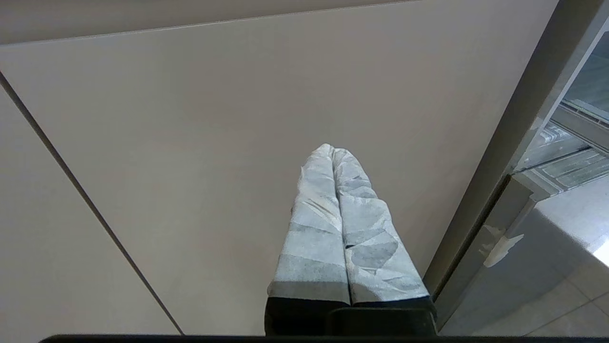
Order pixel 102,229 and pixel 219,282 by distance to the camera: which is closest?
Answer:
pixel 102,229
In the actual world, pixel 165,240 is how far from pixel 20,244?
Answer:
approximately 5.0 inches
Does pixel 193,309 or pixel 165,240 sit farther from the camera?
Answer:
pixel 193,309
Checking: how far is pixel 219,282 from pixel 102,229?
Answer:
approximately 7.7 inches
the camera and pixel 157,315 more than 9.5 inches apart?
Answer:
yes
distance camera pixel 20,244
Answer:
approximately 11.3 inches
